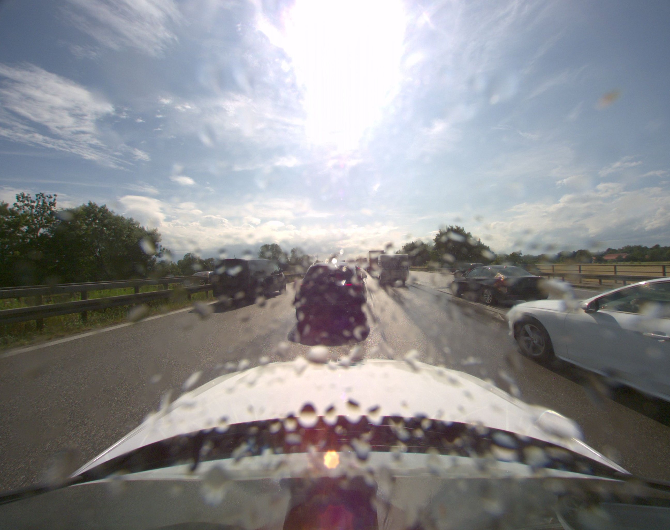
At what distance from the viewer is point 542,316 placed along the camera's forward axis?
370 cm

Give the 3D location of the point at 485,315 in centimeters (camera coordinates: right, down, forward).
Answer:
(426, 149, 733)

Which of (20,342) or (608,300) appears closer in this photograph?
(608,300)

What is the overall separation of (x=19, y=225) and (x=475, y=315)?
37.7 metres

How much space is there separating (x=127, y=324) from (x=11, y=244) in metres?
30.3

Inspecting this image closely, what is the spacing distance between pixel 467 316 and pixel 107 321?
34.2 ft

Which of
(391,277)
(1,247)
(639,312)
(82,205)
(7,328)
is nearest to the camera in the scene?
(639,312)

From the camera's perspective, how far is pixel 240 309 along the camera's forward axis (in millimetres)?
9216

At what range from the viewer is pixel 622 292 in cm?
288

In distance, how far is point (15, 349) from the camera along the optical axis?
5.05m

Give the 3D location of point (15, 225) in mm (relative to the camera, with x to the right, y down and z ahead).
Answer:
(-29681, -3451, 22931)

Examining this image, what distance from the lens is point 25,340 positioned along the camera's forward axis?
18.1 ft

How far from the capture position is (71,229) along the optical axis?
2749 centimetres

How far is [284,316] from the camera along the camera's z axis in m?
7.56

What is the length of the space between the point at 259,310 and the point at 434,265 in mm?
53412

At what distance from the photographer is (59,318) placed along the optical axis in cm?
684

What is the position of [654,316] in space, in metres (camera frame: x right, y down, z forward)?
(3.16, 0.53, 2.52)

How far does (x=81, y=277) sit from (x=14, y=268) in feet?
16.3

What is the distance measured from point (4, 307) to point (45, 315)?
2.99ft

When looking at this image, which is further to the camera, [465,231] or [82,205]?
[465,231]

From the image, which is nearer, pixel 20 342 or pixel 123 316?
pixel 20 342

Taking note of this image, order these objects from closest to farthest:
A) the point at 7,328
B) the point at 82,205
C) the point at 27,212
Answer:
the point at 7,328, the point at 27,212, the point at 82,205

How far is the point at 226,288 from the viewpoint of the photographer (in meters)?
10.1
